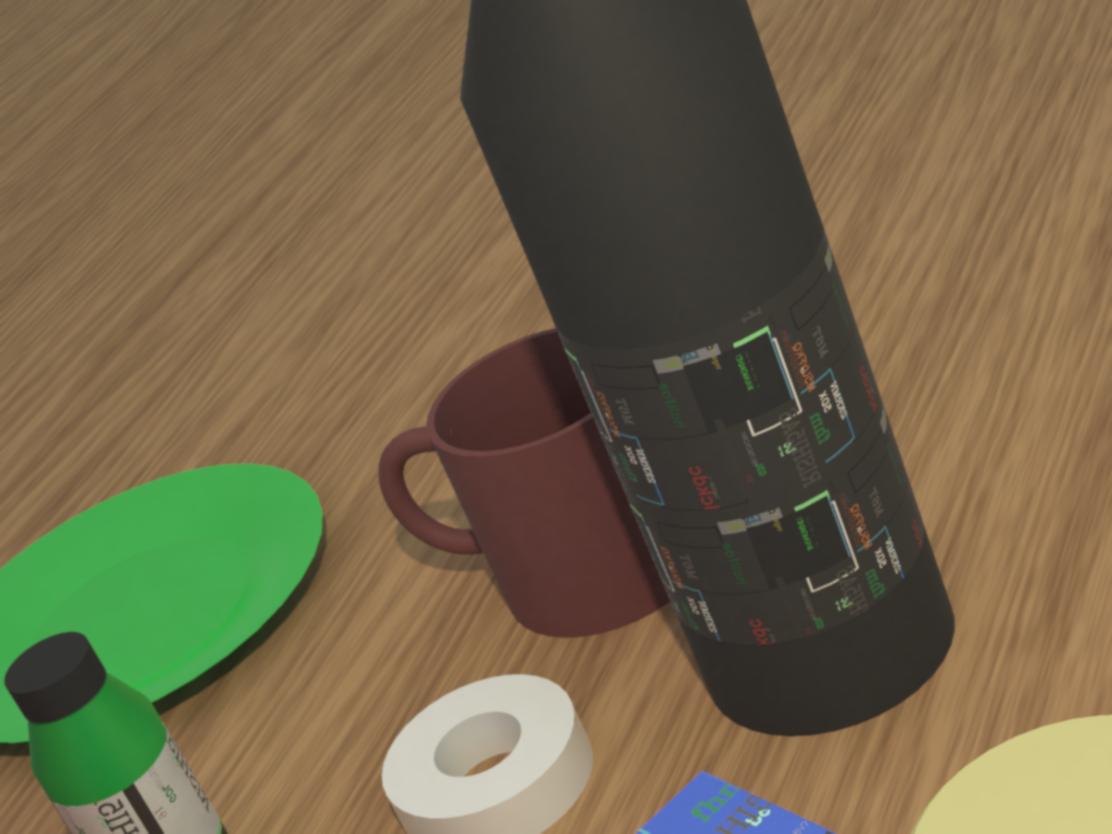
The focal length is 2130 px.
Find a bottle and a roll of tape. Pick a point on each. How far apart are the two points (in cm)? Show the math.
Bottle: at (103, 746), depth ≈ 69.0 cm
Roll of tape: at (480, 735), depth ≈ 74.2 cm
Difference in the image plane ≈ 12.1 cm
Depth difference = 74.2 - 69.0 = 5.2 cm
Straight-line distance = √(difference in the image plane² + depth difference²) = √(12.1² + 5.2²) = 13.2 cm
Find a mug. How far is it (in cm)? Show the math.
Position in the image: (532, 492)
Edge pixels: (455, 377), (563, 636)
Apparent size = √((563 - 455)² + (636 - 377)²) = 281 px
True size ≈ 10.6 cm
Distance = focal length · true size / apparent size = 2130 · 10.6 / 281 = 80.3 cm
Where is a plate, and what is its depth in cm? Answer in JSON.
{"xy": [161, 575], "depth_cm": 93.1}
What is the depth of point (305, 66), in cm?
146.3
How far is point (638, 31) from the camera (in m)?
0.581
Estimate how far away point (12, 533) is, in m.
1.027
